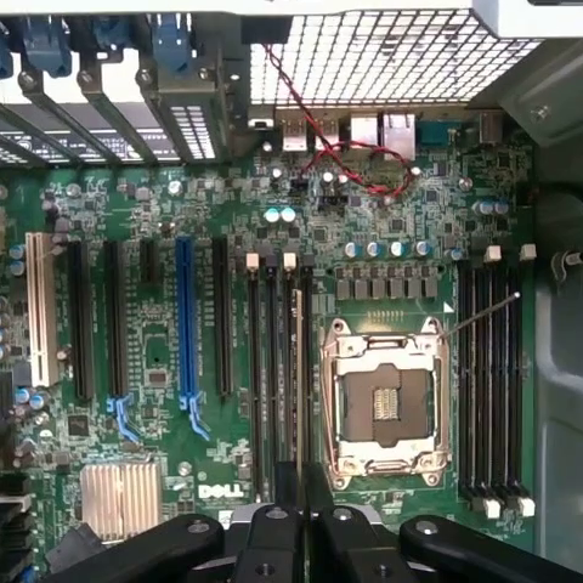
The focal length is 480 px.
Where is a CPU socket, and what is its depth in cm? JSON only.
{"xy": [383, 407], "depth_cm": 28.5}
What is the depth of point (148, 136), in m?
0.224
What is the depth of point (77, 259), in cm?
27.1
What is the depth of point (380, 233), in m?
0.283
